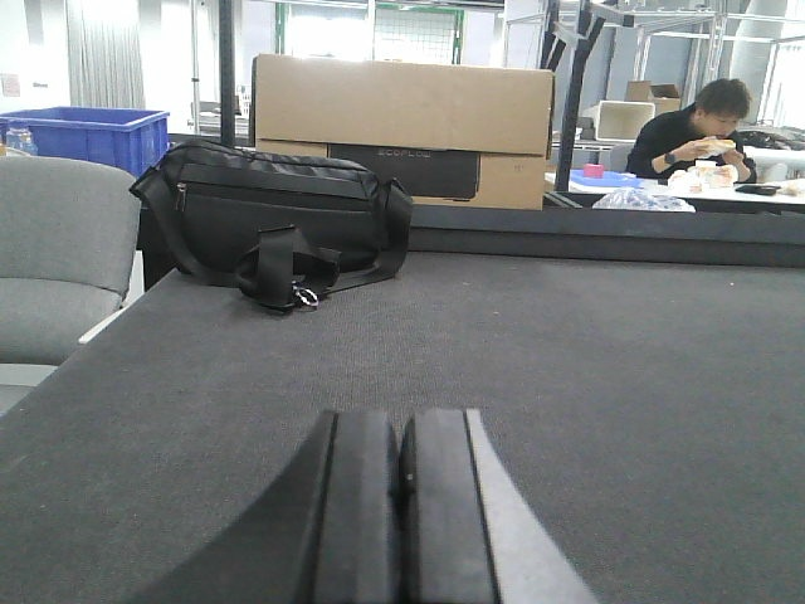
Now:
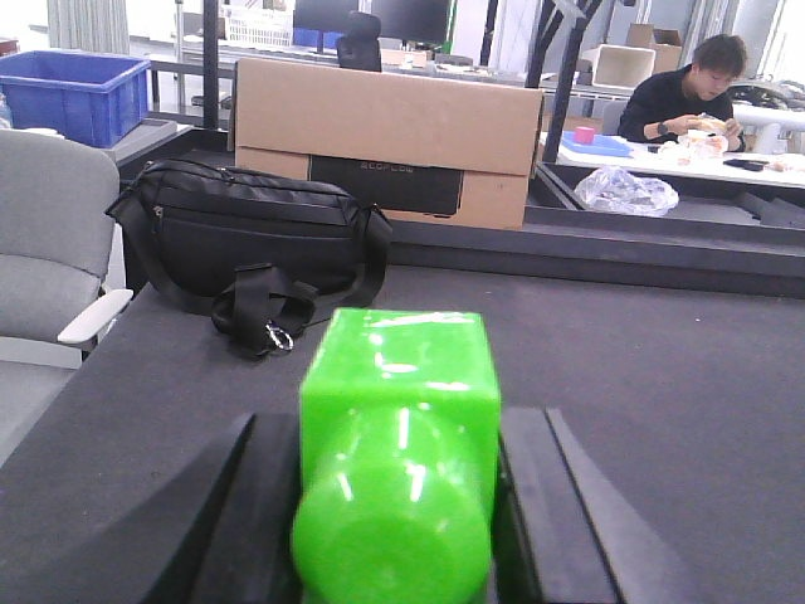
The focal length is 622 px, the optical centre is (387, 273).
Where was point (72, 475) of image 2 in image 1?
[96, 394]
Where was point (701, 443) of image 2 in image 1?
[754, 367]
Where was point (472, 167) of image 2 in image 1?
[488, 149]
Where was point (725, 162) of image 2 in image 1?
[737, 190]
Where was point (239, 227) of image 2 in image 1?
[261, 200]
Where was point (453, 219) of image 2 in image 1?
[472, 202]
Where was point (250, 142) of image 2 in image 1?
[270, 134]
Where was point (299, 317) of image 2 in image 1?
[323, 281]
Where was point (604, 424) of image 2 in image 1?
[648, 355]
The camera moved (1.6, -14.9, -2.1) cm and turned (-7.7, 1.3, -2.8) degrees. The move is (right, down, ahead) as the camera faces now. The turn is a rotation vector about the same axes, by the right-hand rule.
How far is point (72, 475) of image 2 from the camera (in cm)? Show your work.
Match in image 1: (96, 394)
Lens distortion: small
With the camera's turn undone = (96, 394) rotated by (7.7, -1.3, 2.8) degrees = (80, 295)
Shift in y = 295 − 475 = -180 px
Pixels from centre = 295 − 273 = 22 px
Depth = (focal length × move down − pixels from centre × move ahead) / shift = (622 × (-14.9) − 22 × (-2.1)) / (-180) = (-9267.8 − (-46.2)) / (-180) = -9221.6 / (-180) = 51.2 cm
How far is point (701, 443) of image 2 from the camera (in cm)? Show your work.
Match in image 1: (754, 367)
Lens distortion: small
With the camera's turn undone = (754, 367) rotated by (7.7, -1.3, 2.8) degrees = (728, 299)
Shift in y = 299 − 443 = -144 px
Pixels from centre = 299 − 273 = 26 px
Depth = (focal length × move down − pixels from centre × move ahead) / shift = (622 × (-14.9) − 26 × (-2.1)) / (-144) = (-9267.8 − (-54.6)) / (-144) = -9213.2 / (-144) = 64.0 cm
